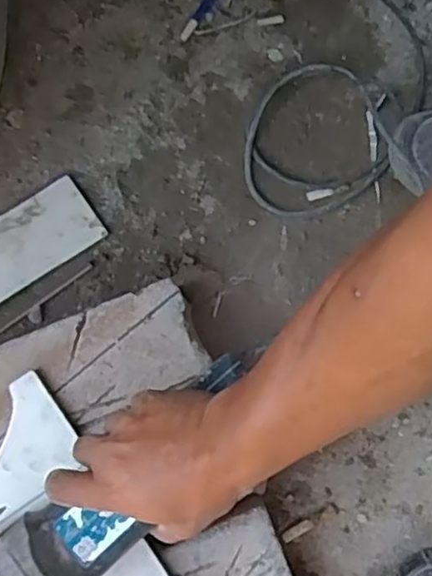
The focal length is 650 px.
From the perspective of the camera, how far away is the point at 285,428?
386 millimetres

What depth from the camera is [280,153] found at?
67.4 cm

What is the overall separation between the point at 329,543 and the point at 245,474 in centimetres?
24.5

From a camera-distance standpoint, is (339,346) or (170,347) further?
(170,347)

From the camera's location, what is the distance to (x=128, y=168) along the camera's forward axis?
26.29 inches

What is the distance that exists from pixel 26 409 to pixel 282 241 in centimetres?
28.4

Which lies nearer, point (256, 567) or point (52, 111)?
point (256, 567)

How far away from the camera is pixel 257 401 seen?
396mm

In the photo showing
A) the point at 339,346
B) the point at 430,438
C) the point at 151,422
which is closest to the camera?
the point at 339,346

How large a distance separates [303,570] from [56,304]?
0.340 meters

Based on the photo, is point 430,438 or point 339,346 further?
point 430,438

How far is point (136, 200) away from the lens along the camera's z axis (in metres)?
0.665

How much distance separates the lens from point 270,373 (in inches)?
15.47

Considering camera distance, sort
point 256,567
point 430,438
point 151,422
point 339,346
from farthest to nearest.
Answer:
point 430,438, point 256,567, point 151,422, point 339,346

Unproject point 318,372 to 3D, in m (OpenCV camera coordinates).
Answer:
(0.057, 0.046, 0.358)

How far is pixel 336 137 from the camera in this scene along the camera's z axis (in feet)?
2.205

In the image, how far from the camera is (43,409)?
54.6 centimetres

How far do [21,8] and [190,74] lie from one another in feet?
0.593

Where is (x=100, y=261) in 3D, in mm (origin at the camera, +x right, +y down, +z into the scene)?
(-112, -27, 656)

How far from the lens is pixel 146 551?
0.534 metres

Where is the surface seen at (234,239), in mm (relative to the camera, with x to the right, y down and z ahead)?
(20, -51, 660)

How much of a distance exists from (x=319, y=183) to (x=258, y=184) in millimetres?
63

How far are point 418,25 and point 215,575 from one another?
23.09 inches
